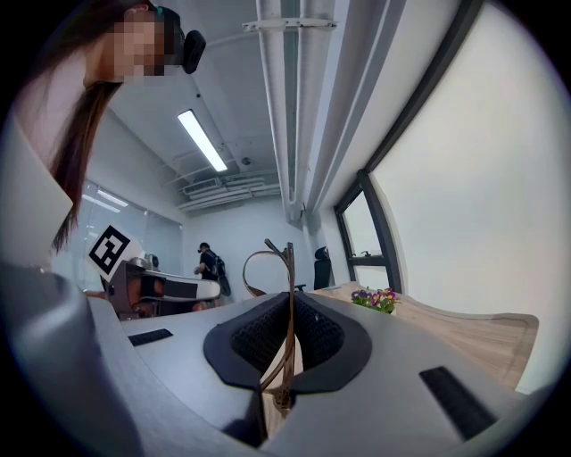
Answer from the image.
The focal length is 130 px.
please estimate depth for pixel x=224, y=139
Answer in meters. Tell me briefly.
About 2.05 m.

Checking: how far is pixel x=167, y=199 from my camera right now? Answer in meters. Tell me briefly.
It's roughly 2.52 m from the lens.

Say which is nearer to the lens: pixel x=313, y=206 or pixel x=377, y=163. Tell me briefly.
Pixel x=377, y=163 is closer.

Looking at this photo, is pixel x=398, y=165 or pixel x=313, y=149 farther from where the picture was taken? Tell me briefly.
Pixel x=313, y=149 is further away.

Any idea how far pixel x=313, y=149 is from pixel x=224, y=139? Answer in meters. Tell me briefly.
approx 1.87 m

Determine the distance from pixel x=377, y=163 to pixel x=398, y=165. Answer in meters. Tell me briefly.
roughly 0.24 m

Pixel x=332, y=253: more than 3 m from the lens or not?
No

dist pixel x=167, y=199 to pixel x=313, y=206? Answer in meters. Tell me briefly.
About 3.40 m, straight-line.

